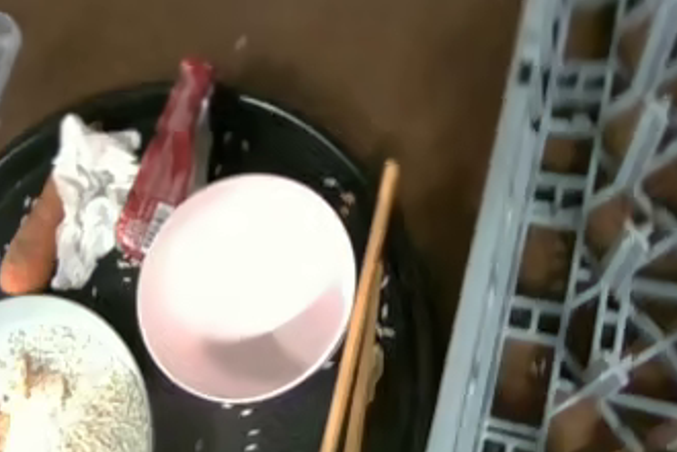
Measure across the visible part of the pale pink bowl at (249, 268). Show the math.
Real size ≈ 11.9 cm
Edge pixels: (247, 175), (247, 401)
Size in pixels = 401 - 175 = 226 px
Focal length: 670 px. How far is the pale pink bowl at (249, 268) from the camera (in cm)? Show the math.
Distance from the camera = focal length * real size / size in pixels = 670 * 11.9 / 226 = 35.3 cm
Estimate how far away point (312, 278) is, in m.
0.377
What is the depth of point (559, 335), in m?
0.323
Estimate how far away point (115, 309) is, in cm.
41.7
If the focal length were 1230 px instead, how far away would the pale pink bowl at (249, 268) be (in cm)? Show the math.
Distance from the camera = focal length * real size / size in pixels = 1230 * 11.9 / 226 = 64.8 cm
